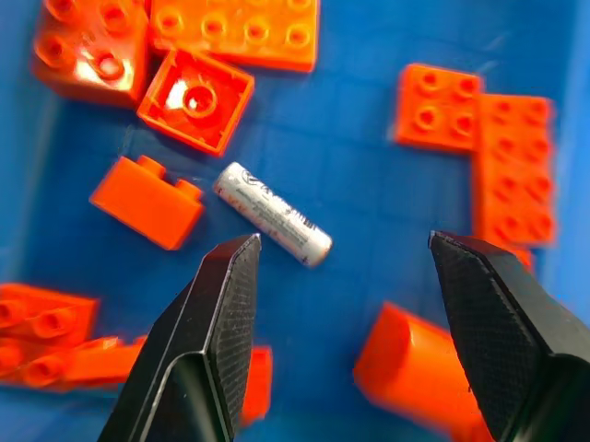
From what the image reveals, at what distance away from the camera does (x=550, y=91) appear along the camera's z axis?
156 mm

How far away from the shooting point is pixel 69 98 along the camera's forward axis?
12.1cm

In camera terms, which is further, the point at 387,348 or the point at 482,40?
the point at 482,40

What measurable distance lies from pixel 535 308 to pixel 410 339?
0.176 ft

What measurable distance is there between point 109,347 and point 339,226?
9.0cm

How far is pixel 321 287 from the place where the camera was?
137mm

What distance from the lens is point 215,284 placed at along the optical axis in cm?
7.2

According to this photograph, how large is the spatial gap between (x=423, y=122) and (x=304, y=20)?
0.199 feet

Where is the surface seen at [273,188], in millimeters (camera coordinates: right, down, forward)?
(-7, -12, 138)

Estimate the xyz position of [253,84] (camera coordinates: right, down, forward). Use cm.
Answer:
(-1.3, -4.9, 12.9)

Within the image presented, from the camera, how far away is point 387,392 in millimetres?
112

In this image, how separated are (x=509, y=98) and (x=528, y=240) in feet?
0.192

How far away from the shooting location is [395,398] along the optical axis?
0.111 metres

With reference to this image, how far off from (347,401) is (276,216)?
0.072 meters

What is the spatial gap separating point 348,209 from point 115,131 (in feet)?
0.294

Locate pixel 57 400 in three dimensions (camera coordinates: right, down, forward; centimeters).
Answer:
(-7.2, 5.6, 11.1)

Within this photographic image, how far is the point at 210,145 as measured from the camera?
0.419ft

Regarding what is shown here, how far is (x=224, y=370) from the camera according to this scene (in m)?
0.065

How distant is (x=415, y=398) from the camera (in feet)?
0.363

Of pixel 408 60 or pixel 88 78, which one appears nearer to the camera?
pixel 88 78

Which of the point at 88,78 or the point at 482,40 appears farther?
the point at 482,40
